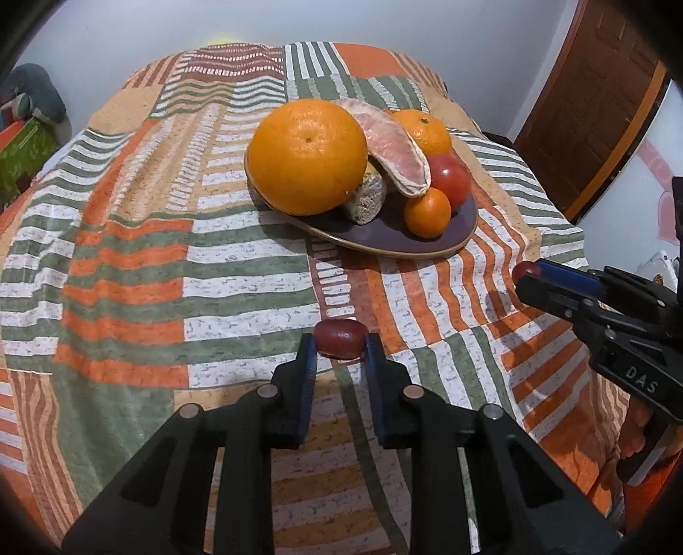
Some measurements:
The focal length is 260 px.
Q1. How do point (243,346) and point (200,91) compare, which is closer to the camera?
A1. Point (243,346).

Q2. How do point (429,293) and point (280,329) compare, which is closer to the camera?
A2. Point (280,329).

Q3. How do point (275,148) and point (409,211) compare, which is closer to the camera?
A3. Point (275,148).

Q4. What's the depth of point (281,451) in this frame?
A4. ~9.5 centimeters.

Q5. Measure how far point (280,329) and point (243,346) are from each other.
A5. ~2.1 centimeters.

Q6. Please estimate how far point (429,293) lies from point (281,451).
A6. ~12.0 centimeters.

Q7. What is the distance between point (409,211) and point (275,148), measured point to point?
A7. ~8.9 centimeters.

